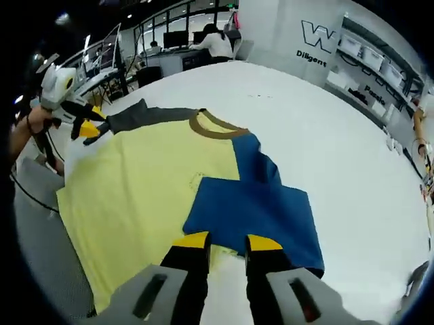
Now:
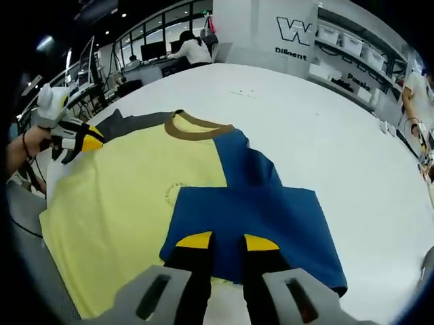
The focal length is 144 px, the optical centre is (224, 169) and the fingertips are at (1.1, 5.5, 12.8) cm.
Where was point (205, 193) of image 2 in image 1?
[222, 184]
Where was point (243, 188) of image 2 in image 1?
[252, 183]
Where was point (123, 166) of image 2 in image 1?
[149, 153]
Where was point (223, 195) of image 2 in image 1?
[235, 186]
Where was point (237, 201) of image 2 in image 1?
[246, 194]
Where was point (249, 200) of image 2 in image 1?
[255, 192]
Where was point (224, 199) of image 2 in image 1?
[237, 191]
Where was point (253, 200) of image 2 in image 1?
[257, 192]
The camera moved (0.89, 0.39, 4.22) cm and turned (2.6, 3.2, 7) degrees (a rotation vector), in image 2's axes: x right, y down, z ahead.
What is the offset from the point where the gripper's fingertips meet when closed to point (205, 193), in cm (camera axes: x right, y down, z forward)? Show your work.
In image 1: (222, 184)
Lens distortion: too large to triangulate
Depth ~ 15.2 cm
Right of the camera = (x - centre x) * depth / focal length = (205 - 224) * 15.2 / 144 = -2.0 cm
Down from the camera = (y - centre y) * depth / focal length = (193 - 169) * 15.2 / 144 = 2.5 cm
Offset = (right, down, depth) - fingertips = (-2.0, 2.5, 15.2) - (1.1, 5.5, 12.8) = (-3.1, -3.0, 2.4) cm
Between the fingers? no
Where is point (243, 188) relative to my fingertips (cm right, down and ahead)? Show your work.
In image 1: (252, 183)
Lens distortion: small
Corrected for the turn = (252, 183) rotated by (-2.6, -3.2, -7) degrees = (246, 186)
Parallax in x = 246 - 243 = 3 px, too small to triangulate
Depth ~ 14.6 cm
Right of the camera = (x - centre x) * depth / focal length = (243 - 224) * 14.6 / 144 = 1.9 cm
Down from the camera = (y - centre y) * depth / focal length = (188 - 169) * 14.6 / 144 = 1.9 cm
Offset = (right, down, depth) - fingertips = (1.9, 1.9, 14.6) - (1.1, 5.5, 12.8) = (0.8, -3.6, 1.8) cm
Between the fingers? no
